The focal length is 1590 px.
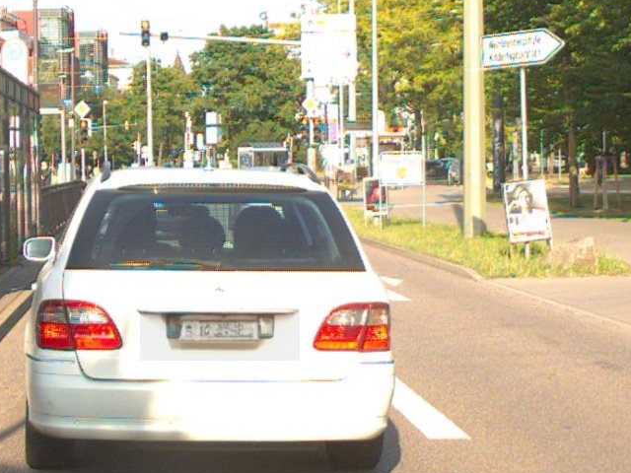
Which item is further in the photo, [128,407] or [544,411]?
[544,411]

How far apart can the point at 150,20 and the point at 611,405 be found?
41919 millimetres

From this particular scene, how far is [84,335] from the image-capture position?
22.6ft

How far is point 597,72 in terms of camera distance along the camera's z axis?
38.2 m

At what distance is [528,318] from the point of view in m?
16.6

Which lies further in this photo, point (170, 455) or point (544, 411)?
point (544, 411)

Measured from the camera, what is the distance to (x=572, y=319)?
54.5 ft

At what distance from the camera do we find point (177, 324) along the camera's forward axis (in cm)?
698

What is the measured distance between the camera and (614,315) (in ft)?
55.2

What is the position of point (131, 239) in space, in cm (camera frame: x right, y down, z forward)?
(-80, 2, 689)

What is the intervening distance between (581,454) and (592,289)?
1150 cm

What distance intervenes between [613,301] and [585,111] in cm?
2321

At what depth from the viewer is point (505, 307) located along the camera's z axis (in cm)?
1779

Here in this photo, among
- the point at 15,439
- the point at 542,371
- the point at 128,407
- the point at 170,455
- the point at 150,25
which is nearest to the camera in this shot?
the point at 128,407

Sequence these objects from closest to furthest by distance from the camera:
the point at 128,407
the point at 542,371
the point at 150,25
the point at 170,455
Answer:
the point at 128,407 → the point at 170,455 → the point at 542,371 → the point at 150,25

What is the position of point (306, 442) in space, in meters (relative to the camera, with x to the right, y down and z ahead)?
(-0.05, 0.84, 6.93)

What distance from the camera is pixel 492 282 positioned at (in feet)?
72.3

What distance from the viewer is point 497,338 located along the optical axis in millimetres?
14584

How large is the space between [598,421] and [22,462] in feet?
11.8

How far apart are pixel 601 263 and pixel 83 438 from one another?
1665 centimetres

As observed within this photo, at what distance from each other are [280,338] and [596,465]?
2.07 meters

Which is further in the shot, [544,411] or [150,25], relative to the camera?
[150,25]

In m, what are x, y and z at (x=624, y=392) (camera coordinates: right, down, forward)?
(2.07, 1.00, 11.01)
